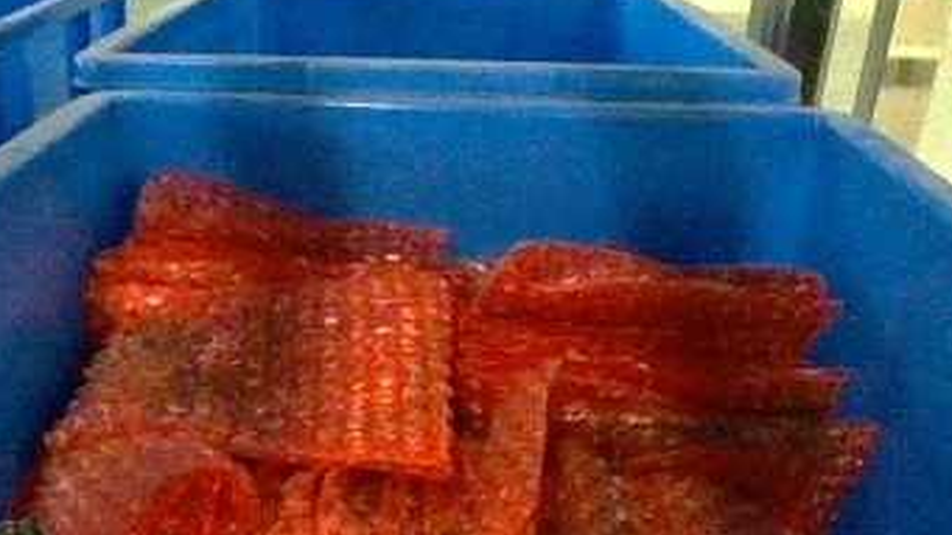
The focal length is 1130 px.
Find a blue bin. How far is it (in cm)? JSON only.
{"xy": [348, 35], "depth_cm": 96.4}
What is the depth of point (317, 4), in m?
0.958
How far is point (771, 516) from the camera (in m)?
0.416
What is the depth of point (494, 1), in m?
0.955
